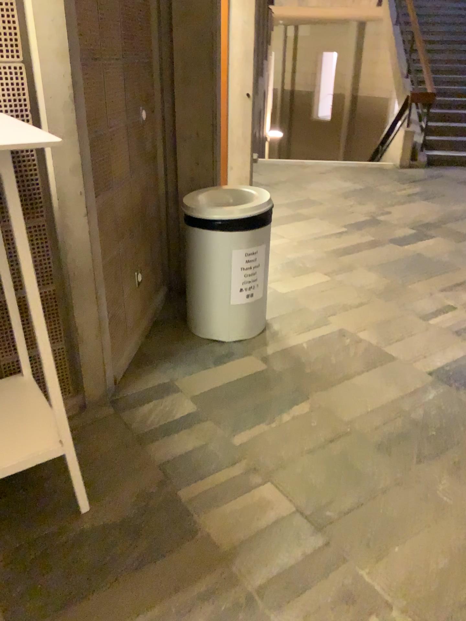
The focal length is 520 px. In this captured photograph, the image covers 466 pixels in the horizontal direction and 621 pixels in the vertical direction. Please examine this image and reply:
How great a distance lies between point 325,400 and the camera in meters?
2.27

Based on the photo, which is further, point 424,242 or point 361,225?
point 361,225

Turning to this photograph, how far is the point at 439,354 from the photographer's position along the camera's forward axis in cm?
264

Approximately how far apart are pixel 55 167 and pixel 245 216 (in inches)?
36.8

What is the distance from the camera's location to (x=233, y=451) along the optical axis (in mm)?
1961

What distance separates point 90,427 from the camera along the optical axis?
2082 mm

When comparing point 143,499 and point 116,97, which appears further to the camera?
point 116,97

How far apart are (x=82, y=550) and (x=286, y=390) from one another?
1.10 meters

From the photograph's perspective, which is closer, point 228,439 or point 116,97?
point 228,439

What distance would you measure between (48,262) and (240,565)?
3.96 ft

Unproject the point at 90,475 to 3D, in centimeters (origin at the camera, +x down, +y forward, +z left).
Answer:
(61, 183, 50)

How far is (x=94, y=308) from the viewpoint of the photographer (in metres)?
2.02

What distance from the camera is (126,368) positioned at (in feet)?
8.10

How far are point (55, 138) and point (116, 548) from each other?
1190mm

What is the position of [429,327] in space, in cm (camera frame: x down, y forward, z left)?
(13, 289, -111)

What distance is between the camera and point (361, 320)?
297cm

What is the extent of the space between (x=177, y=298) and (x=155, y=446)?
52.9 inches

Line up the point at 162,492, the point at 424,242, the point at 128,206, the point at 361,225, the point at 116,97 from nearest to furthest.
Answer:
the point at 162,492
the point at 116,97
the point at 128,206
the point at 424,242
the point at 361,225

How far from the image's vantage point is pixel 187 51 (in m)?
2.63

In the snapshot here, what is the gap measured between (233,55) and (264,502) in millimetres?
3372

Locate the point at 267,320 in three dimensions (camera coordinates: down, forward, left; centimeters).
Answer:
(9, 294, -20)

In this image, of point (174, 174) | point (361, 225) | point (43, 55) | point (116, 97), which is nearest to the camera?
point (43, 55)

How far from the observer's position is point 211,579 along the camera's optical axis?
4.84 feet
